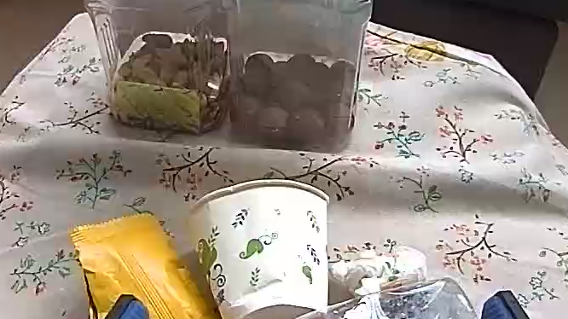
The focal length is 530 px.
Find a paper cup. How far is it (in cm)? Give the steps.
Location: (257, 236)
Opposite edges: (197, 258), (325, 248)
Apparent span = sqrt((325 - 197)^2 + (258 - 248)^2) = 128 px
Physical span ≈ 7.0 cm
Distance = focal length * physical span / apparent span = 530 * 7.0 / 128 = 29.0 cm
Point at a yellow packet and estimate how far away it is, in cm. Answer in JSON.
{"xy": [124, 256], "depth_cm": 27.1}
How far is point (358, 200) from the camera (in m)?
0.359
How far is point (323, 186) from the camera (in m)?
0.359
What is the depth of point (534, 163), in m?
0.393
